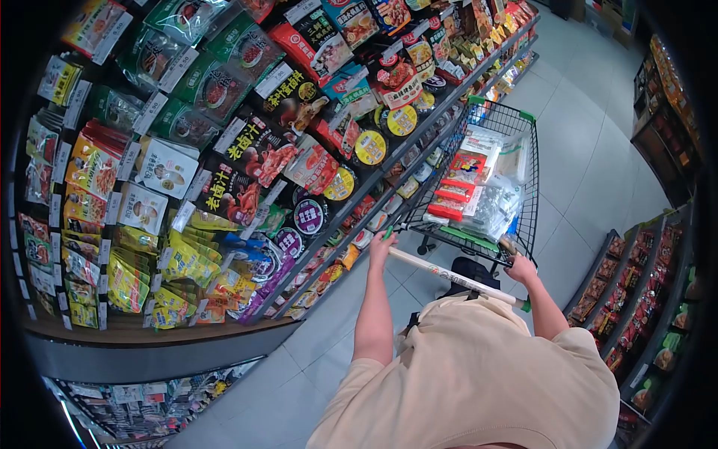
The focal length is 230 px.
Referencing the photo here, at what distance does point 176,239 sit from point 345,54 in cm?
80.0

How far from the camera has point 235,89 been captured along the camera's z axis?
44.2 cm

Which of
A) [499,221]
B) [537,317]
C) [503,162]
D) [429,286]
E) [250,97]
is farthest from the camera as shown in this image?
[429,286]

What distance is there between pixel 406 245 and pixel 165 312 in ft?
4.882

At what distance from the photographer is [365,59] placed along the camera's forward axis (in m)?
0.687

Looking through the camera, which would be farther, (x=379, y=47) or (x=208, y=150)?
(x=379, y=47)

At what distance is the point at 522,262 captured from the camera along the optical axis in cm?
56.4

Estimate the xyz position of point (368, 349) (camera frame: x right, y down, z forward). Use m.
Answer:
(0.018, 0.277, 0.455)

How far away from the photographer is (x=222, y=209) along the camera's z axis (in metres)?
0.617

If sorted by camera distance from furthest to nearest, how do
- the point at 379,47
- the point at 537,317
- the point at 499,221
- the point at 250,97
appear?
the point at 499,221, the point at 379,47, the point at 250,97, the point at 537,317

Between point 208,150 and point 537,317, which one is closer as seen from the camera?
point 537,317

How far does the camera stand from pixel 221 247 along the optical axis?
78.7 centimetres

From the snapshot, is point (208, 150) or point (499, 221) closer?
point (208, 150)

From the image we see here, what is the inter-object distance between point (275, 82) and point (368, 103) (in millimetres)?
471

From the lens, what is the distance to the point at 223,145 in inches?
19.01

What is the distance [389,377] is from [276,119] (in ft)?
2.403

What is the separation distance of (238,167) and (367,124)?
65.3 centimetres

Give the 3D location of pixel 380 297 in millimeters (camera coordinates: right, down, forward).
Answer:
(52, 191, 580)

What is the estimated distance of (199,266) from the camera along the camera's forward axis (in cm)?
62.9

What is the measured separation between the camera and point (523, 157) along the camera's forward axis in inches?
32.15

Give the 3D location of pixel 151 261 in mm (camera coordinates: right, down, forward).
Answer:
(-790, 141, 586)

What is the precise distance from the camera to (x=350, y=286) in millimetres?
1592

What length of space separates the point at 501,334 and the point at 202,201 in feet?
2.533
